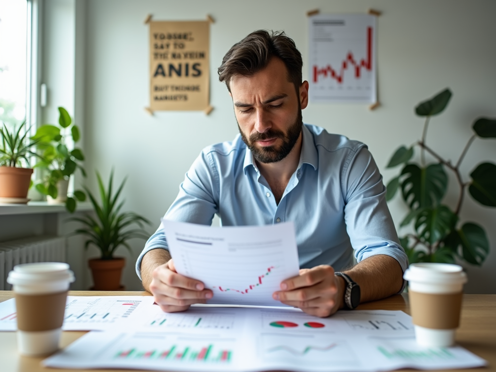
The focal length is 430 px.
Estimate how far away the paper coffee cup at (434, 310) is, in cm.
71.2
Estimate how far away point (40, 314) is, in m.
0.690
